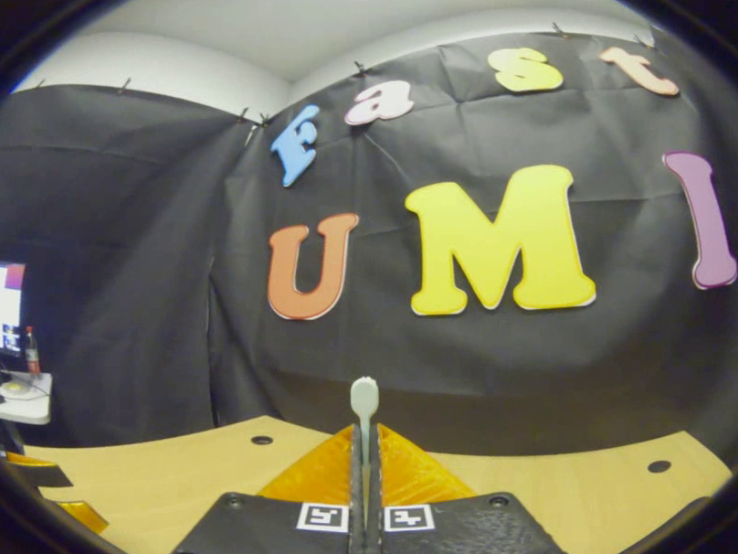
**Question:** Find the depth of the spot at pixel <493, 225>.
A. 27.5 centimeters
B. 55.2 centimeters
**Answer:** B

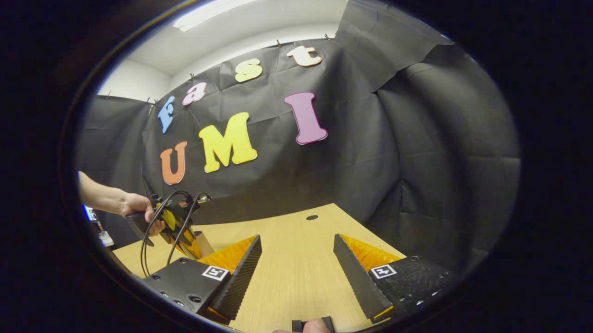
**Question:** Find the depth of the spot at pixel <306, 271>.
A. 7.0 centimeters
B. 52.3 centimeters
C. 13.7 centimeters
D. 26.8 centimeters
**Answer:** D

